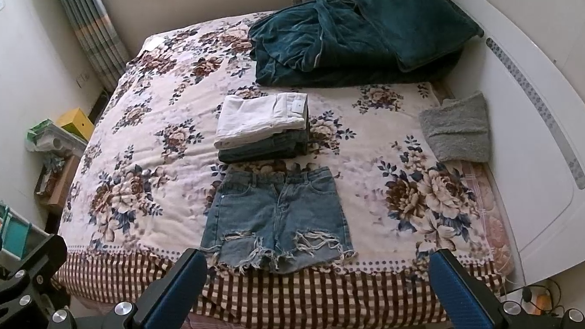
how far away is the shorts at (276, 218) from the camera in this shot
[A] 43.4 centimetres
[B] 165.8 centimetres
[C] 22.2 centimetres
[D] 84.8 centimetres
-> D
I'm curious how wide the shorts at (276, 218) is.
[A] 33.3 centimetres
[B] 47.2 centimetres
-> B
